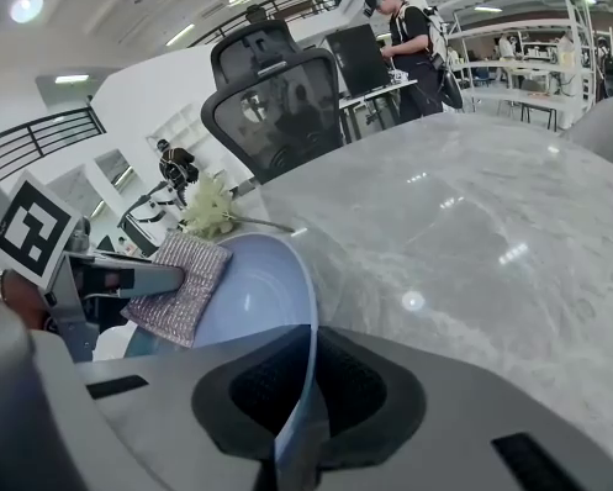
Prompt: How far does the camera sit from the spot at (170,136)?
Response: 264.8 centimeters.

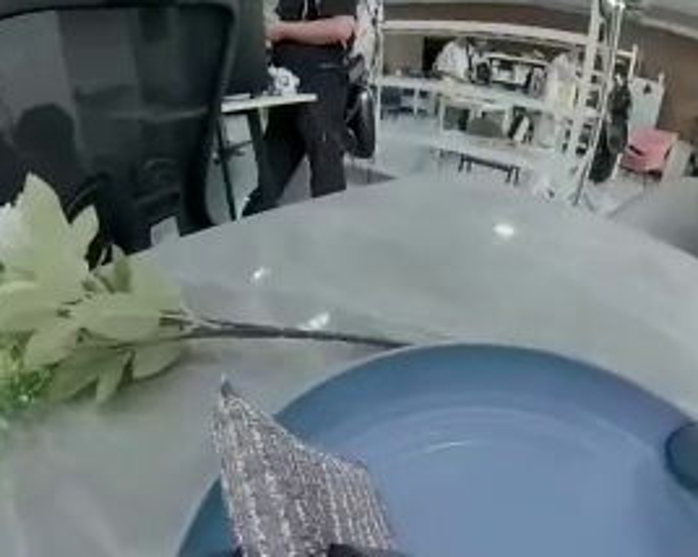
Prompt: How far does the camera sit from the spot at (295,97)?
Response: 150.8 centimeters.

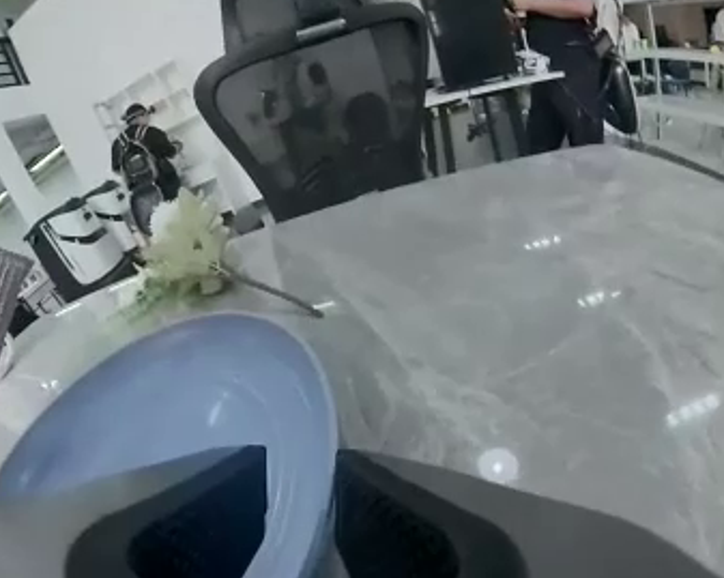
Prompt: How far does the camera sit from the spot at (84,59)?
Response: 232.1 centimeters.

